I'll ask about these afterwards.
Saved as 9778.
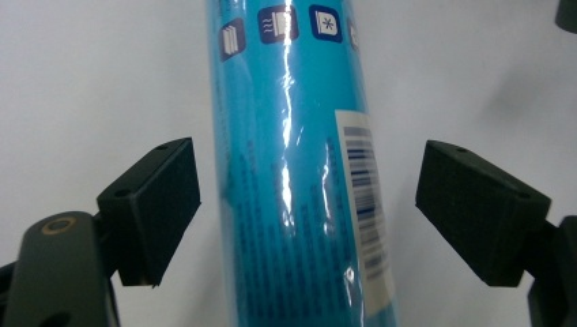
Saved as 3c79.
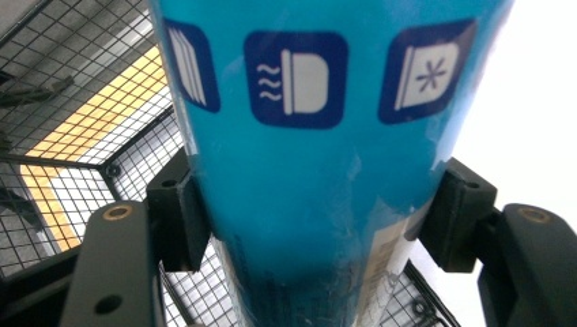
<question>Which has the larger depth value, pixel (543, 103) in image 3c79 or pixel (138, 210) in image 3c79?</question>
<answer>Pixel (543, 103) in image 3c79.</answer>
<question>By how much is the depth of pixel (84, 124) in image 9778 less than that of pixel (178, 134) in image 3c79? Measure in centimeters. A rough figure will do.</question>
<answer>17 centimeters.</answer>
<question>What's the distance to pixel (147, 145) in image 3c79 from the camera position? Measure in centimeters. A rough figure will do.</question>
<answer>32 centimeters.</answer>
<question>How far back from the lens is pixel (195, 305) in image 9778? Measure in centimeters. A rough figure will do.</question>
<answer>13 centimeters.</answer>
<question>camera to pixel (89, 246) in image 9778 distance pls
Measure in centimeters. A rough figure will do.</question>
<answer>6 centimeters.</answer>
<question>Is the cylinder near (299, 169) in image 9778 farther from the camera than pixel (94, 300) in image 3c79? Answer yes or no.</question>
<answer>Yes.</answer>
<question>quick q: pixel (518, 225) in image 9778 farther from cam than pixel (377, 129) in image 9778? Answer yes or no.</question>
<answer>No.</answer>
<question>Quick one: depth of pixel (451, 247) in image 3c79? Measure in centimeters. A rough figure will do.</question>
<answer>8 centimeters.</answer>
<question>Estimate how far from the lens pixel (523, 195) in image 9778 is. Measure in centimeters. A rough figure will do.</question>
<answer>7 centimeters.</answer>
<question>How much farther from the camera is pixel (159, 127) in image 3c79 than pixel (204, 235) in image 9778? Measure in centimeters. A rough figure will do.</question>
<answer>18 centimeters.</answer>
